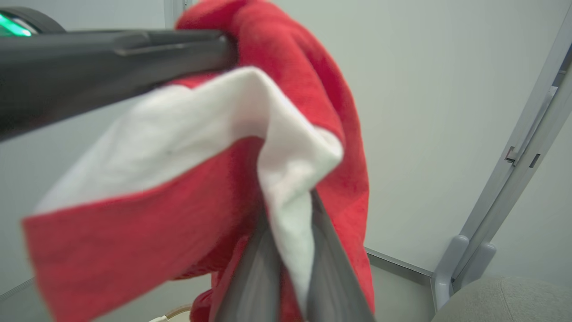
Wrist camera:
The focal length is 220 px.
Q: Estimate the camera's range to the point at [479, 51]. Report lengths in cm.
A: About 46.0 centimeters
Q: Compute the depth of the point at [440, 267] in camera coordinates. Report lengths in cm.
A: About 63.2 centimeters
Q: How much distance lies between the point at [494, 191] and the point at [440, 267], point to point in cm?
A: About 26.6 centimeters
Q: Looking at this photo, what's the depth of the point at [494, 191] in cm?
A: About 53.2 centimeters
Q: I want to know how far the point at [424, 287] is from the camera. Report lengths in cm.
A: About 68.8 centimeters
Q: Give the depth of the point at [103, 17] relative to the camera. Report lengths in cm.
A: About 51.9 centimeters
Q: At what distance from the camera does the point at [486, 180] appear in cm?
A: About 52.9 centimeters
